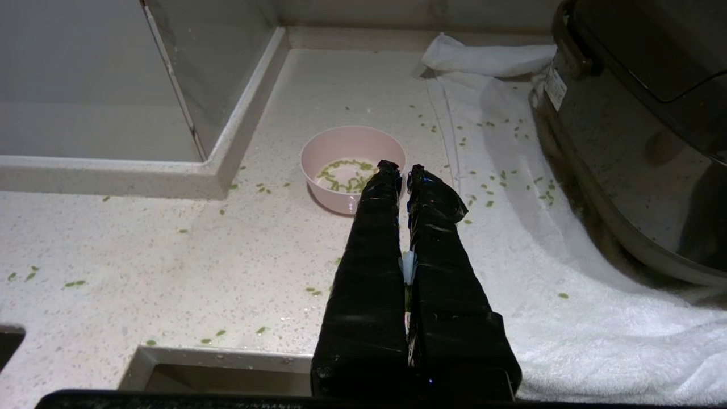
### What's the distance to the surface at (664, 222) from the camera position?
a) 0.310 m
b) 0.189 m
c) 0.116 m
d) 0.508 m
a

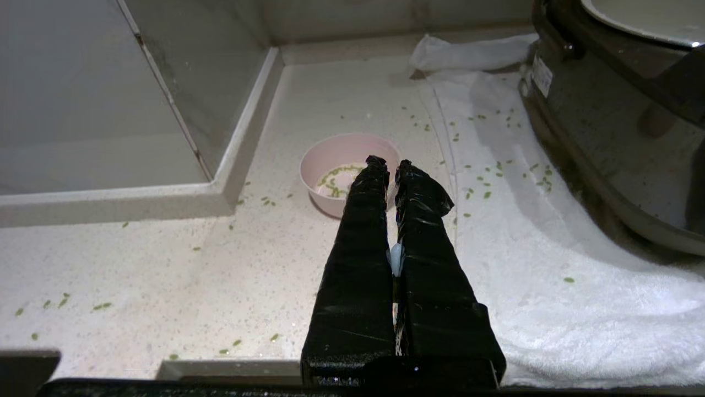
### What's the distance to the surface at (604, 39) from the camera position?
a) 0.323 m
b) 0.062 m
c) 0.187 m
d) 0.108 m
a

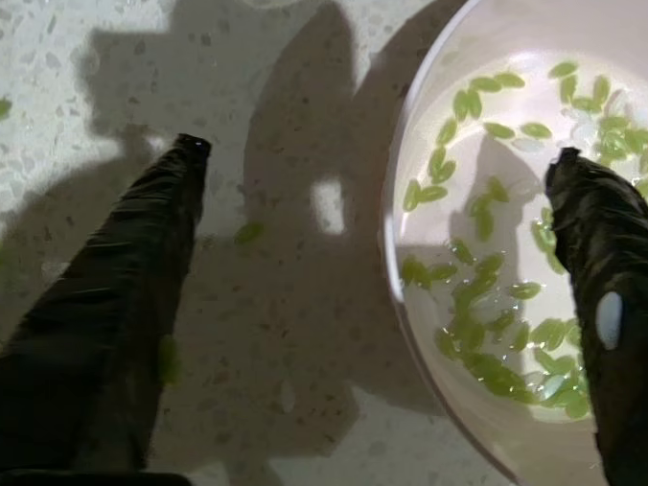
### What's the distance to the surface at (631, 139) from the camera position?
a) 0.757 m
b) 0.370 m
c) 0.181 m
c

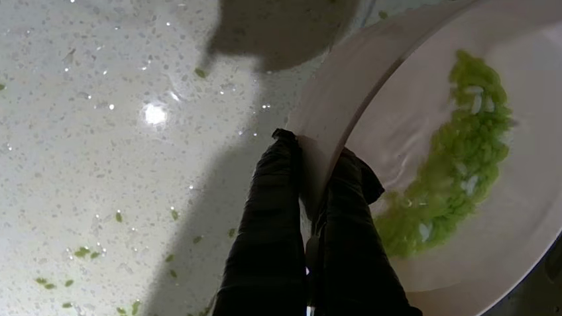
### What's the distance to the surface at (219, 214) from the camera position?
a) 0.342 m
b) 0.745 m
a

